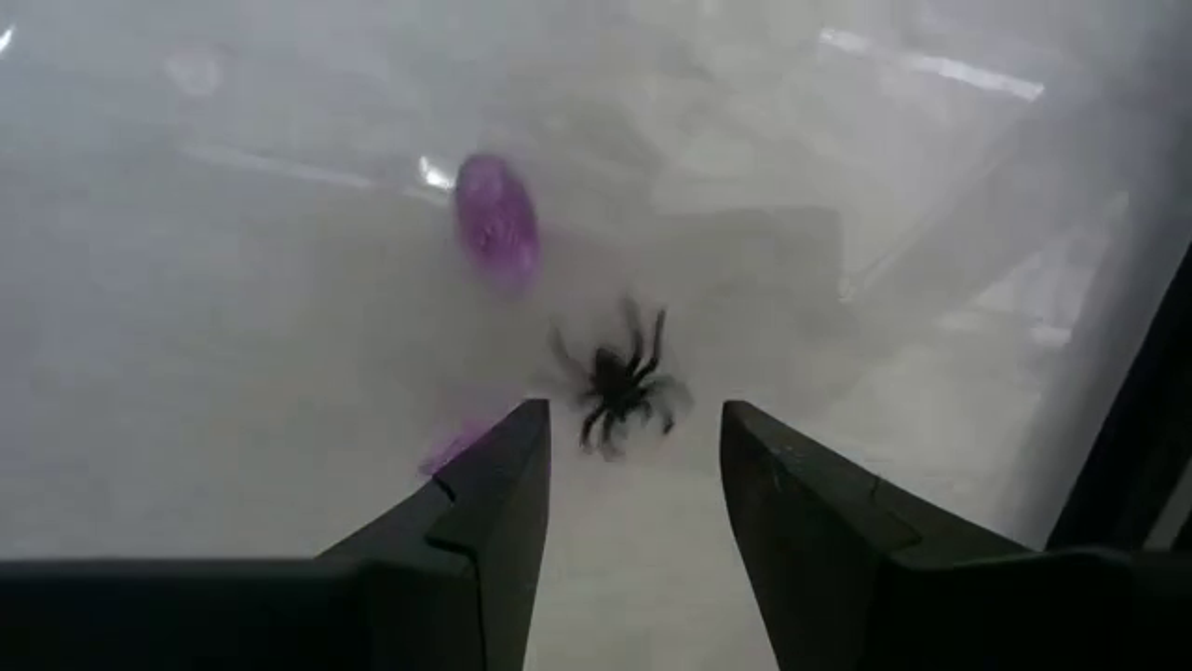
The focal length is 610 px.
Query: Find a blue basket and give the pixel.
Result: There isn't a blue basket in this view.
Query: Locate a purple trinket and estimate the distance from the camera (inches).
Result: (496, 220), 4.8 inches
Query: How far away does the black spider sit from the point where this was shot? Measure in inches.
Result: 5.4 inches
